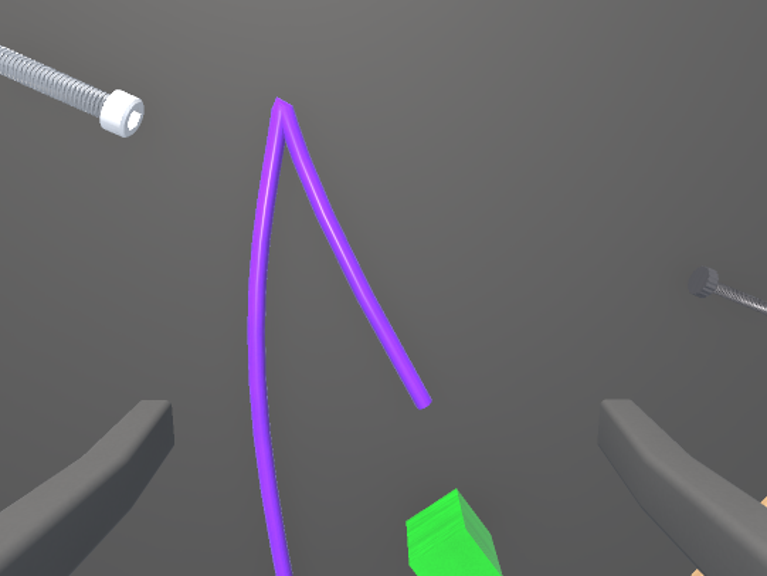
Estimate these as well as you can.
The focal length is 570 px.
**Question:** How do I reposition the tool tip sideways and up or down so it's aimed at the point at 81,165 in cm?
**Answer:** left 11.7 centimeters, then up 5.9 centimeters

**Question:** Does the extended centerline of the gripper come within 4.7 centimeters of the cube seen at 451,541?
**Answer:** no

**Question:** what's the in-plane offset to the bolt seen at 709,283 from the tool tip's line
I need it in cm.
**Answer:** right 12.3 centimeters, then up 1.6 centimeters

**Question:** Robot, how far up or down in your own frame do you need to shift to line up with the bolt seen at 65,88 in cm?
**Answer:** up 8.7 centimeters

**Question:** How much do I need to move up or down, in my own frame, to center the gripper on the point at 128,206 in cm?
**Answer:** up 4.4 centimeters

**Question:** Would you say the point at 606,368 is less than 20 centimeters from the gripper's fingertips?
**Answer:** yes

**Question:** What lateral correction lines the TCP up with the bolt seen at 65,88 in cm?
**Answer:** left 11.4 centimeters

